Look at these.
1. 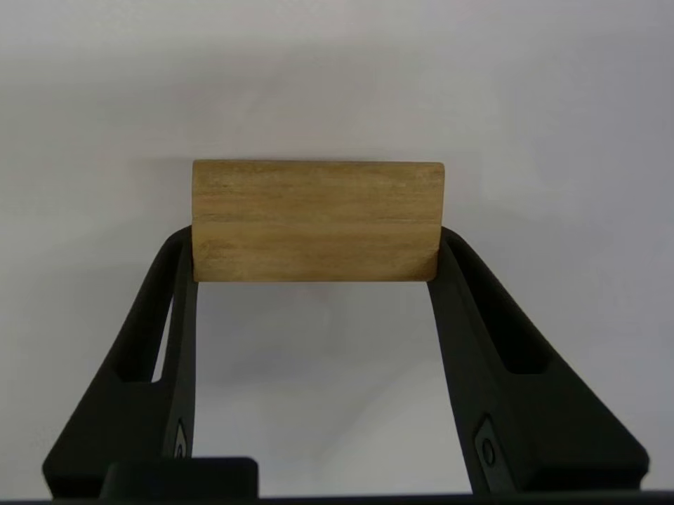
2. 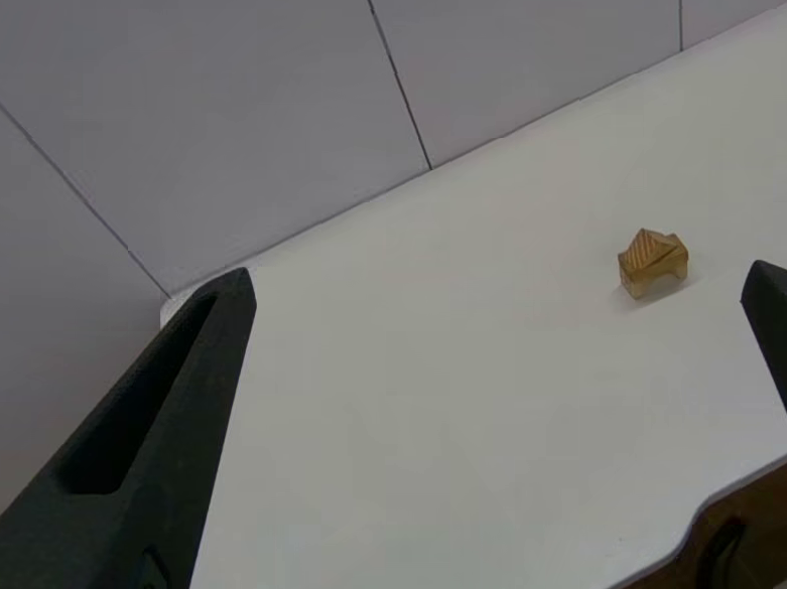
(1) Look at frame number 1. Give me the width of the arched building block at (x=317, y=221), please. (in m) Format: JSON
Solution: {"value_m": 0.030}
